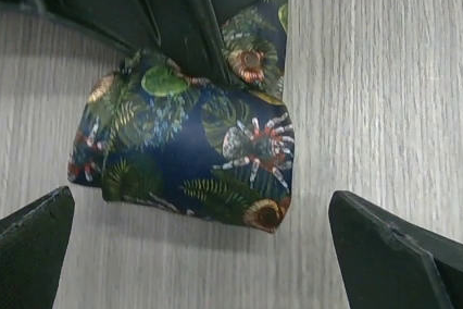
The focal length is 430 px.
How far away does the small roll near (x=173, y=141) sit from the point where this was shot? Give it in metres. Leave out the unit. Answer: 0.146
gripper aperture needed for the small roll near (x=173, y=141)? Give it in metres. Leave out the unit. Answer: 0.050
